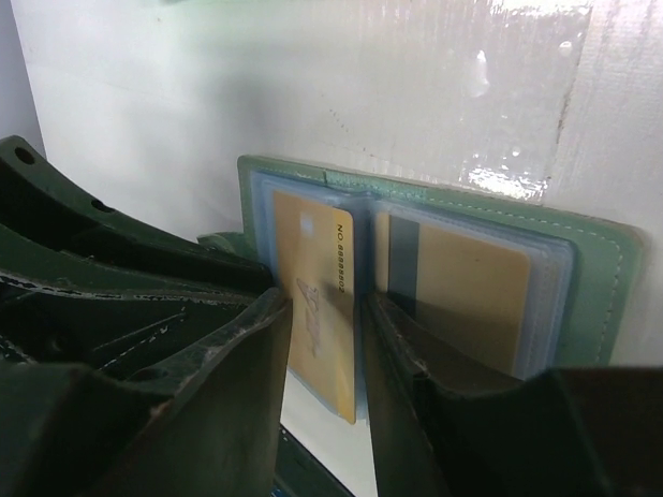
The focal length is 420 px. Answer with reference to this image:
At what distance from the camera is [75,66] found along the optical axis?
1.136ft

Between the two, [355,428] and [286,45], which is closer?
[286,45]

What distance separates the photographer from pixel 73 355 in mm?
154

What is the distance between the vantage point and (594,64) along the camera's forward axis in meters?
0.09

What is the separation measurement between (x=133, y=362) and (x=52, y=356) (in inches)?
1.07

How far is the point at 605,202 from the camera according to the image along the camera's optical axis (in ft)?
0.32

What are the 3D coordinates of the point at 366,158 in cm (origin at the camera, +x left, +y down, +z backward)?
(-1.2, -3.2, -14.7)

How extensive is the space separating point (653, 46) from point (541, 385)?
0.282ft

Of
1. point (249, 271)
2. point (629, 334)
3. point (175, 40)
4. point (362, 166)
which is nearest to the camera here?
point (629, 334)

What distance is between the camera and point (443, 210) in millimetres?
127

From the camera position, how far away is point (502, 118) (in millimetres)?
110

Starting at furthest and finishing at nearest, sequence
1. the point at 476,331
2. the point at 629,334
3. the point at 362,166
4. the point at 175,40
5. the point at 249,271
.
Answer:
the point at 175,40 > the point at 249,271 > the point at 362,166 > the point at 476,331 > the point at 629,334

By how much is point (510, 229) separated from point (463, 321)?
3.2 cm

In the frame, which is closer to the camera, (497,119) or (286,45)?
(497,119)

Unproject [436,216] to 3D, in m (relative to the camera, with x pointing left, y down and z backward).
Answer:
(-0.031, -0.010, -0.126)

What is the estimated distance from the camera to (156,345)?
16.3 centimetres

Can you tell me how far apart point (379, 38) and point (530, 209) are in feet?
0.23

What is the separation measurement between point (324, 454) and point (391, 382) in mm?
144

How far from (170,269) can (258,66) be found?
0.308 ft

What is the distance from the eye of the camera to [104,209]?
0.578ft

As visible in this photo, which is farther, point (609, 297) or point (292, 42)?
point (292, 42)

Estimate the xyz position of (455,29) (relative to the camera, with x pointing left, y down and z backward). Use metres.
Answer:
(-0.034, -0.059, -0.113)

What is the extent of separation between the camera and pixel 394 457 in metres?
0.09
